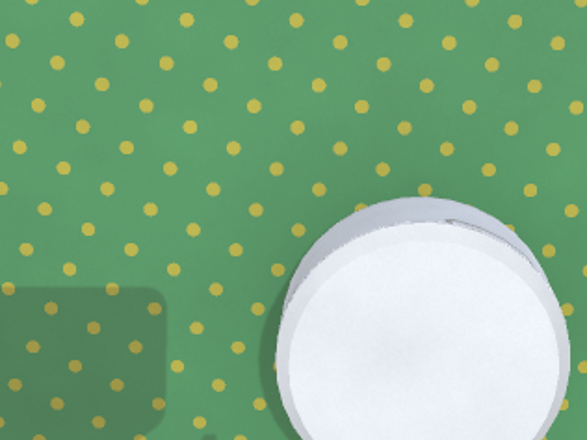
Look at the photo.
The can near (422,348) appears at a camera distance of 12 inches.
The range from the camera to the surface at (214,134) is 13 inches.
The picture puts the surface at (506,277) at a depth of 12 inches.
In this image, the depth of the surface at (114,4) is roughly 13 inches.
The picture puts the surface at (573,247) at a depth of 13 inches.
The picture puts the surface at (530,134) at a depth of 13 inches.
